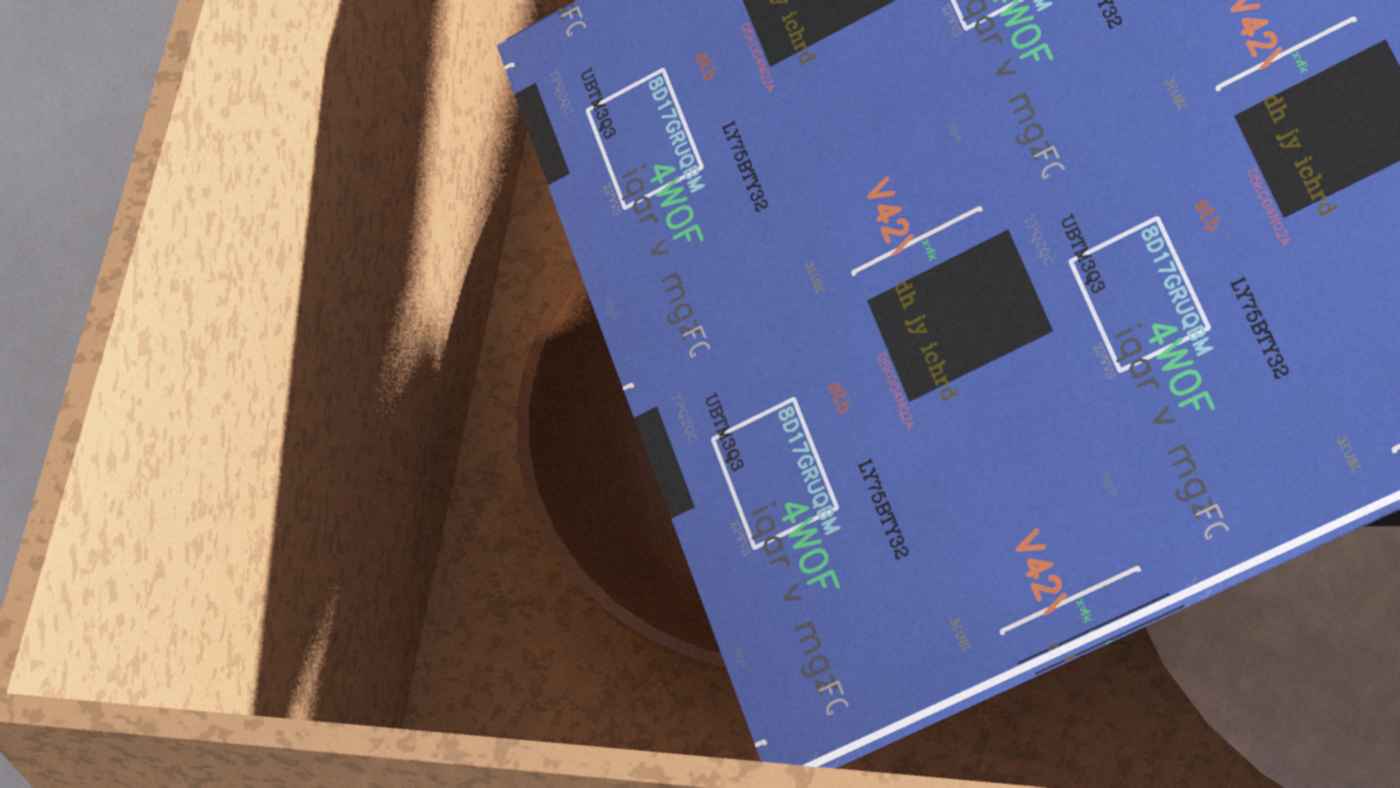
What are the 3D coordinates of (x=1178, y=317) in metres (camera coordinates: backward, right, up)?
(-0.486, 0.085, 0.014)

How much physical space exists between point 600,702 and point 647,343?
0.541 ft

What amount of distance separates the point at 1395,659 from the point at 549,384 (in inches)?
8.32

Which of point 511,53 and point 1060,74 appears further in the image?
point 511,53

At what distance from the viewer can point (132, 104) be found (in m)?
0.781

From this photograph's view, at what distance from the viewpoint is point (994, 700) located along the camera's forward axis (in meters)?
0.653

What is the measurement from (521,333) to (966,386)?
0.242m

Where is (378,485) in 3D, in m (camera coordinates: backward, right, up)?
(-0.636, -0.075, -0.021)

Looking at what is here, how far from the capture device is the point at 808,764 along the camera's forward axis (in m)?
0.500

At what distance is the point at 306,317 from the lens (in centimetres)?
57.7

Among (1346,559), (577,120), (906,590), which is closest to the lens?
(906,590)

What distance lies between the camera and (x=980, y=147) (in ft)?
1.669

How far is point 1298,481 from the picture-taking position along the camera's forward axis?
0.471 metres

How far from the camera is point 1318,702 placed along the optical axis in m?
0.627

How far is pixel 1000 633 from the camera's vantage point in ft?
1.589

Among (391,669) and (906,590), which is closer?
(906,590)

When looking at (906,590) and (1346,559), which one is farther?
(1346,559)

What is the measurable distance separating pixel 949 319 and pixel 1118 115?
4.8 cm

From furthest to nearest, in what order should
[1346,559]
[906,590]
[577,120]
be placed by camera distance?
1. [1346,559]
2. [577,120]
3. [906,590]

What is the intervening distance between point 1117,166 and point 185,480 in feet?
0.599

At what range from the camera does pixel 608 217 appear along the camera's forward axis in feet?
1.754

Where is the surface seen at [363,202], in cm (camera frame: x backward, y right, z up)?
(-61.1, -7.5, 4.3)

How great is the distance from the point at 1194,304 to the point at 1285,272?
0.055ft
